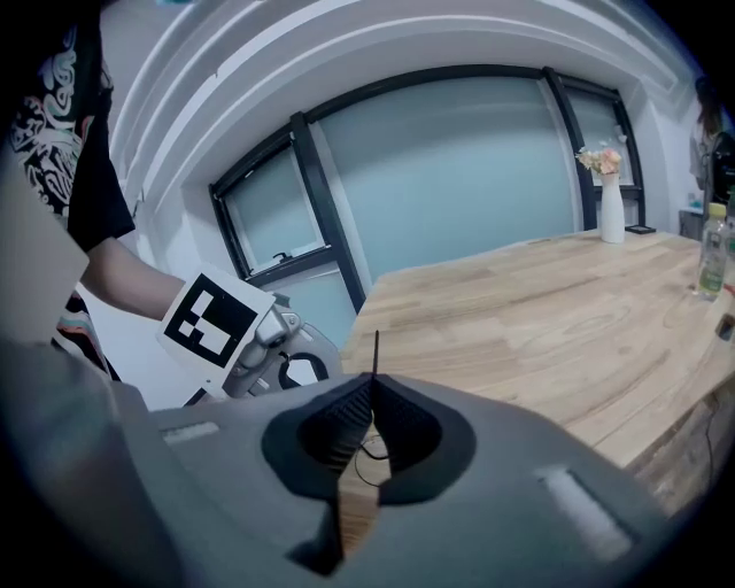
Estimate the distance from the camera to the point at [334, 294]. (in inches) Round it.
Around 50 in

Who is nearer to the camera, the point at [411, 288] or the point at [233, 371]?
The point at [233, 371]

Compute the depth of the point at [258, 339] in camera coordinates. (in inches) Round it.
Around 5 in

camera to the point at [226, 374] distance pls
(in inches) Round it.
Around 4 in

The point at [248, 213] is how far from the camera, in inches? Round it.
Around 46 in

